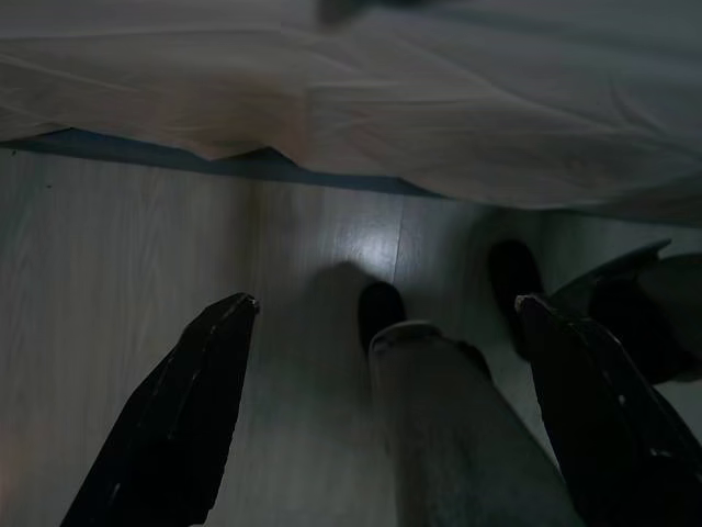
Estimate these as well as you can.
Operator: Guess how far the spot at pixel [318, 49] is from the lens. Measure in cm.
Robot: Approximately 21.7 cm
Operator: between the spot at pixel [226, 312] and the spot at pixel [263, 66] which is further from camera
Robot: The spot at pixel [263, 66]
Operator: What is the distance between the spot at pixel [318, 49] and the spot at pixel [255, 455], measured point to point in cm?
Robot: Approximately 58.4 cm
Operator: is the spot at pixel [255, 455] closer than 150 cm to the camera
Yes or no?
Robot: Yes
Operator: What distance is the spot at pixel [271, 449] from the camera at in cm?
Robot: Approximately 64.1 cm
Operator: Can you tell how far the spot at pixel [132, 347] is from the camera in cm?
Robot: Approximately 62.8 cm
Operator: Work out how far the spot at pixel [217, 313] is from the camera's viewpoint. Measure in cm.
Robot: Approximately 9.2 cm
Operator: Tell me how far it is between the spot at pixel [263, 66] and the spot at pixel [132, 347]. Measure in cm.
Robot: Approximately 53.2 cm
